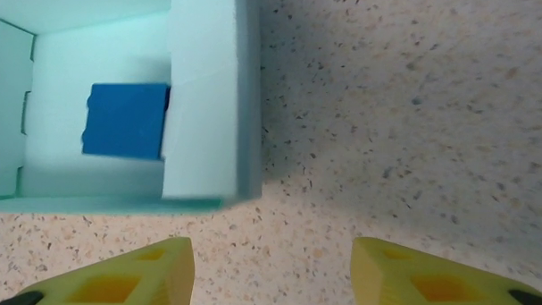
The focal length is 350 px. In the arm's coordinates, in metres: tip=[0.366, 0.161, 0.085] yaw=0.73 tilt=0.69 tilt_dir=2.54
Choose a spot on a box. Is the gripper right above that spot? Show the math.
Box: at (213, 77)
Spot straight below the gripper: (301, 230)
Error right in the picture ~ -0.025 m
Error up in the picture ~ 0.059 m
Picture right, in the arm's axes = (cos(yaw), sin(yaw)) = (cos(0.73), sin(0.73)) = (0.745, 0.667)
Picture up, in the arm's axes = (-sin(yaw), cos(yaw)) = (-0.667, 0.745)
Move = error right * picture right + error up * picture up = -0.025 * (0.745, 0.667) + 0.059 * (-0.667, 0.745) = (-0.058, 0.027) m
New position = tip + move = (0.366, 0.161) + (-0.058, 0.027) = (0.308, 0.188) m
Length of the move = sqrt((-0.058)**2 + 0.027**2) = 0.064 m
Lined up (within 0.02 m)? 0.064 >= 0.02, so no
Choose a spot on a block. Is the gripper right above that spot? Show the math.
Block: at (124, 122)
Spot straight below the gripper: (301, 230)
Error right in the picture ~ -0.068 m
Error up in the picture ~ 0.046 m
Picture right, in the arm's axes = (cos(yaw), sin(yaw)) = (cos(0.73), sin(0.73)) = (0.745, 0.667)
Picture up, in the arm's axes = (-sin(yaw), cos(yaw)) = (-0.667, 0.745)
Move = error right * picture right + error up * picture up = -0.068 * (0.745, 0.667) + 0.046 * (-0.667, 0.745) = (-0.081, -0.011) m
New position = tip + move = (0.366, 0.161) + (-0.081, -0.011) = (0.285, 0.150) m
Length of the move = sqrt((-0.081)**2 + (-0.011)**2) = 0.082 m
Lined up (within 0.02 m)? 0.082 >= 0.02, so no
